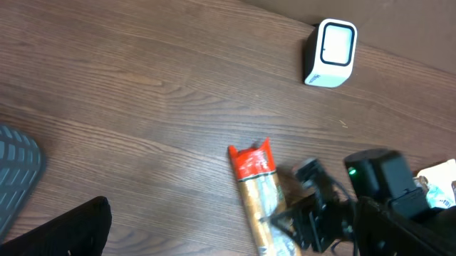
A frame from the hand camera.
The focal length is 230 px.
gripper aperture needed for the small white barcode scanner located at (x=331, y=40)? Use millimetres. 102 mm
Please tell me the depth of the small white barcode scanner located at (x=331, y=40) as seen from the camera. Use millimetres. 474 mm
